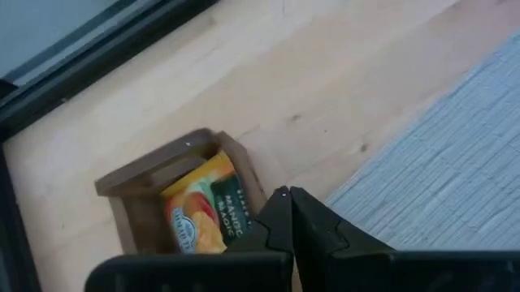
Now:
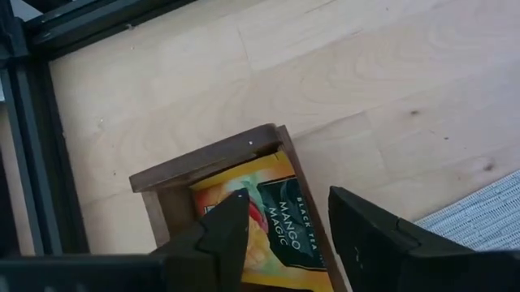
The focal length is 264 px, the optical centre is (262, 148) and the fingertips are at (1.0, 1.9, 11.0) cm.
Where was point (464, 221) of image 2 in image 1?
[355, 197]
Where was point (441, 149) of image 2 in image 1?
[324, 141]
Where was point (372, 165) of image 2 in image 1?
[273, 167]
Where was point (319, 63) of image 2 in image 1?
[216, 94]
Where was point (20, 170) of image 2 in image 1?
out of view
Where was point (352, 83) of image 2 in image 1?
[244, 103]
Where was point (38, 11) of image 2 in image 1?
out of view
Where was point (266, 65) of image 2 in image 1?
[176, 105]
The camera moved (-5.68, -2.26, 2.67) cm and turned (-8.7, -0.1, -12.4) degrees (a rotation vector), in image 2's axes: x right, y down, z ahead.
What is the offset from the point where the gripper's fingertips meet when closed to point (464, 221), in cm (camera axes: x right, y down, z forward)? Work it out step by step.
Same point in image 1: (355, 197)
Lens distortion: small
Without the rotation = (355, 197) rotated by (8.7, 0.1, 12.4) degrees = (345, 175)
Shift in x = 345 - 464 = -119 px
Pixels from centre = 345 - 262 = 83 px
Depth = (focal length * move right - pixels from centre * move ahead) / shift = (264 * (-5.68) - 83 * 2.67) / (-119) = (-1499.52 - 221.61) / (-119) = -1721.13 / (-119) = 14.5 cm
Right of the camera ~ 11.3 cm
Down from the camera ~ 4.0 cm
Offset = (right, down, depth) - fingertips = (11.3, 4.0, 14.5) - (1.0, 1.9, 11.0) = (10.3, 2.1, 3.5) cm
Would closing now pinch that exact spot? no
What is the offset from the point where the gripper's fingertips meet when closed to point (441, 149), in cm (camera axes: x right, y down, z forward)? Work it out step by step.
Same point in image 1: (324, 141)
Lens distortion: small
Without the rotation = (324, 141) rotated by (8.7, 0.1, 12.4) degrees = (330, 115)
Shift in x = 330 - 441 = -111 px
Pixels from centre = 330 - 262 = 68 px
Depth = (focal length * move right - pixels from centre * move ahead) / shift = (264 * (-5.68) - 68 * 2.67) / (-111) = (-1499.52 - 181.56) / (-111) = -1681.08 / (-111) = 15.1 cm
Right of the camera ~ 10.4 cm
Down from the camera ~ 0.0 cm
Offset = (right, down, depth) - fingertips = (10.4, 0.0, 15.1) - (1.0, 1.9, 11.0) = (9.4, -1.9, 4.1) cm
Would closing now pinch that exact spot? no
